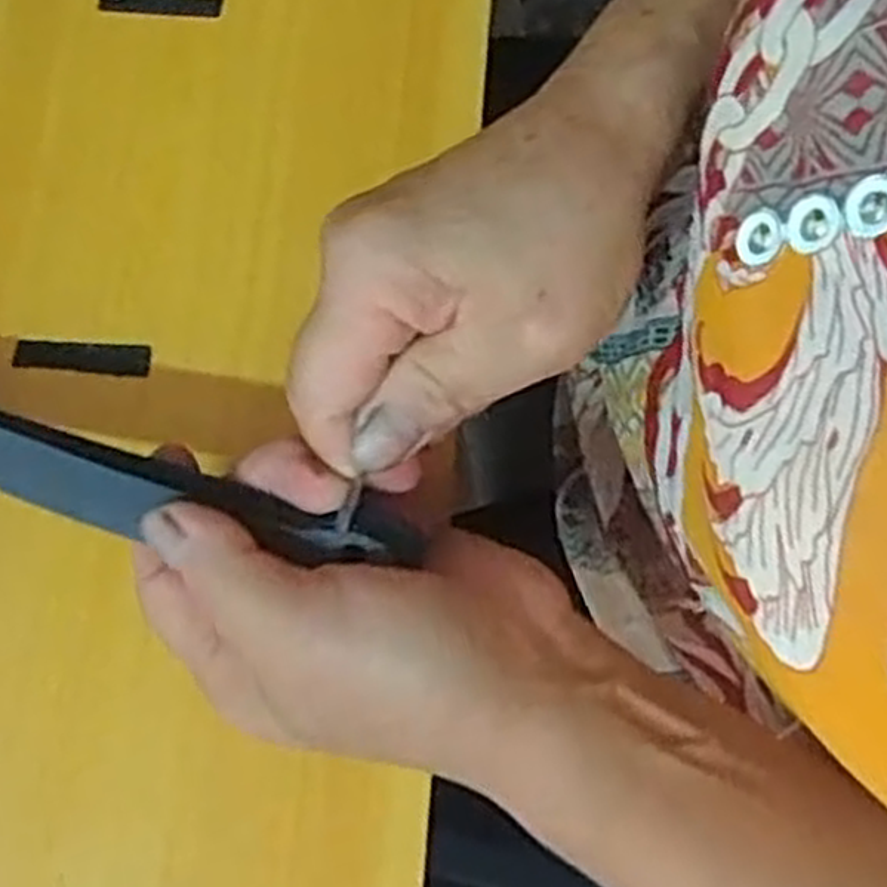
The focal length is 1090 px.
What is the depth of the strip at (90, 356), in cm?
35.2
